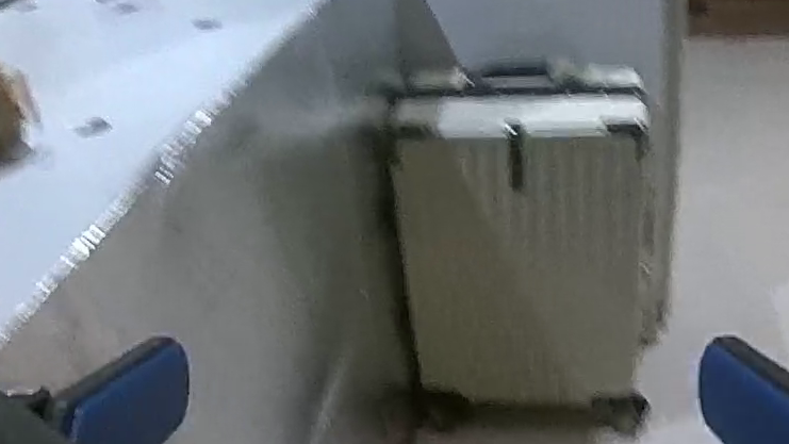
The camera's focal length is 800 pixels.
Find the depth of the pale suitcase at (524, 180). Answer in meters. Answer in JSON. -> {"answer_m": 1.027}
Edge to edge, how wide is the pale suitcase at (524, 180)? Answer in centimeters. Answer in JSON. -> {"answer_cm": 33.5}
